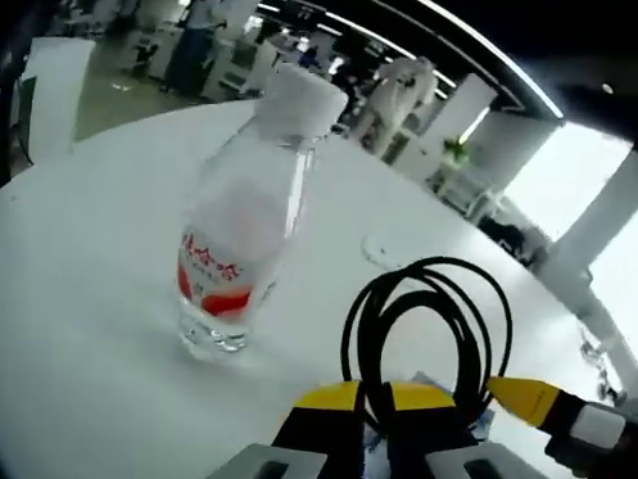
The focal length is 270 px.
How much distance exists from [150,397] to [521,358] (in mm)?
550

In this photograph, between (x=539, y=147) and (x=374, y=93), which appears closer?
(x=374, y=93)

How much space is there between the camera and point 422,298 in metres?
0.152

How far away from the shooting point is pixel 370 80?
2.266m

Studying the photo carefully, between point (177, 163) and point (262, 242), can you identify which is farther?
point (177, 163)

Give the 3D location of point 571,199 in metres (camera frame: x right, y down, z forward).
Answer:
(3.027, -0.601, 2.240)

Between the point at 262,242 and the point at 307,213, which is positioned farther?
the point at 307,213

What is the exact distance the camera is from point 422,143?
286.0 centimetres

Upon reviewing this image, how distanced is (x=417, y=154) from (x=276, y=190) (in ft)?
10.159

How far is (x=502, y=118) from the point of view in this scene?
4.594 m

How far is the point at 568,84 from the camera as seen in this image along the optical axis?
209.8 centimetres

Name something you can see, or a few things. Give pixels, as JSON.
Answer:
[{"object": "clear plastic water bottle", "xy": [245, 225]}]

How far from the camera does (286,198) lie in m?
0.110

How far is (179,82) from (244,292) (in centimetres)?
359.7

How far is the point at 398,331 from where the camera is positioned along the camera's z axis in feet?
0.938

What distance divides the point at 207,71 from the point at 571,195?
15.615 feet

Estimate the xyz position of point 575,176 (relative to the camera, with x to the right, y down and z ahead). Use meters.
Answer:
(3.208, -0.946, 2.270)

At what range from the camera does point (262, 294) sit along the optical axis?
5.24 inches
